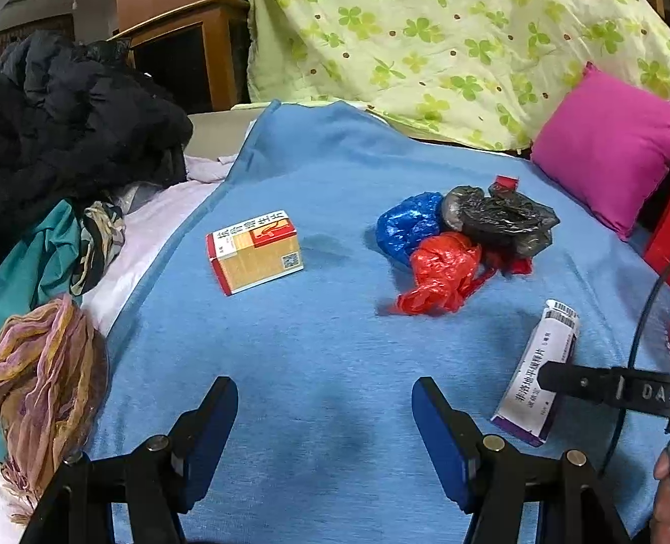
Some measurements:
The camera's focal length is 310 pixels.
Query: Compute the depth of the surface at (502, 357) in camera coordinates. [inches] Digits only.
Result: 8.5
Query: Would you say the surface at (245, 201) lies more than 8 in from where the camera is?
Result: yes
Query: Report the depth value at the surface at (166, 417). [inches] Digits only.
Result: 7.1
